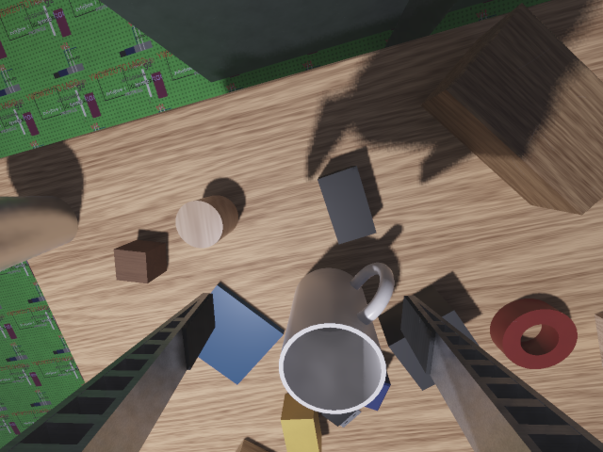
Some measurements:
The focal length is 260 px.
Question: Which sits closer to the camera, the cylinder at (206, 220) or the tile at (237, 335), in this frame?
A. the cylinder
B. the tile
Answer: A

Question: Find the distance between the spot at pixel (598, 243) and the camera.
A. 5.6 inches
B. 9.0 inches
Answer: B

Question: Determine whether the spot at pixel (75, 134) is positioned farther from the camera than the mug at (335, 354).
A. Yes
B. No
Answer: A

